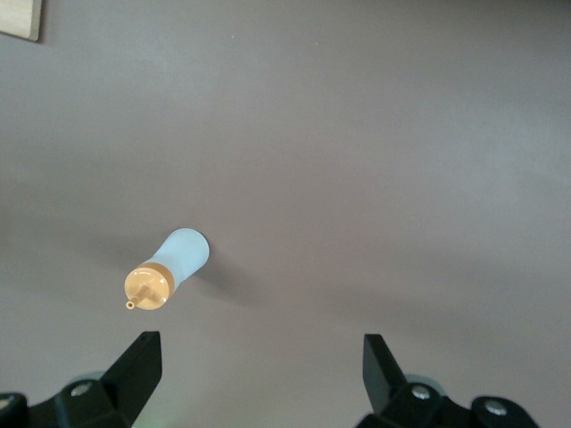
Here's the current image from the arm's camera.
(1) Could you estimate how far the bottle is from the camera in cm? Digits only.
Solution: 47.0
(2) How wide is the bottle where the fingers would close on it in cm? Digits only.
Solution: 4.8
